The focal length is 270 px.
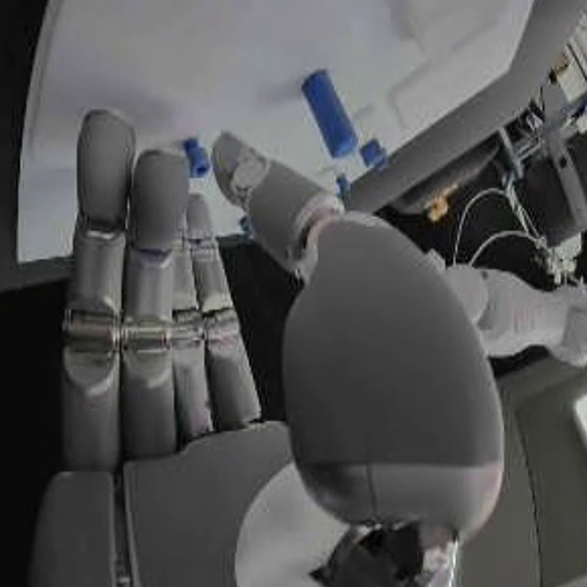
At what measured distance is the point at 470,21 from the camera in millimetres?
145

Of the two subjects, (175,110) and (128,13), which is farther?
(175,110)

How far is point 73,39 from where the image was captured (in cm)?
5.3

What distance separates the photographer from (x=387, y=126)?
26.6 centimetres

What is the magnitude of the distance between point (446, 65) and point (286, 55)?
0.573 feet

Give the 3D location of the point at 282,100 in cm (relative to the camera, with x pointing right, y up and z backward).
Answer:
(-0.5, 9.4, -15.0)

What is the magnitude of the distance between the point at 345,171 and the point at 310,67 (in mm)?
202

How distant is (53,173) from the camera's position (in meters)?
0.10

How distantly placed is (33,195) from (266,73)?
0.445ft

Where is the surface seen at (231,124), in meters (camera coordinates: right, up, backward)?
(-0.035, 0.080, -0.147)

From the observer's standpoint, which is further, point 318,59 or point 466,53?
point 466,53

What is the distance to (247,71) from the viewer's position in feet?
0.38

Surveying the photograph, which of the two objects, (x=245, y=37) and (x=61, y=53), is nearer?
(x=61, y=53)

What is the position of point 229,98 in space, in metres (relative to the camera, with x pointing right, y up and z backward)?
(-0.032, 0.082, -0.126)

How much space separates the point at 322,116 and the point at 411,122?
0.719 feet

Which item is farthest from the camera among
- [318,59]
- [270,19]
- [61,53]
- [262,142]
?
[262,142]

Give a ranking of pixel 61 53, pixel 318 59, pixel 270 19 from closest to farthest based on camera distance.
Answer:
pixel 61 53 → pixel 270 19 → pixel 318 59

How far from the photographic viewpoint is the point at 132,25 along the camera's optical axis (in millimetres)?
62

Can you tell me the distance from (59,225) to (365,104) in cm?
24.5

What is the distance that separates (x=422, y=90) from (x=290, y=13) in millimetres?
187

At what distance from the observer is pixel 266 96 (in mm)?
140

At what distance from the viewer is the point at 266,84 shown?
0.13 m

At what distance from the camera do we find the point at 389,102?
0.718ft
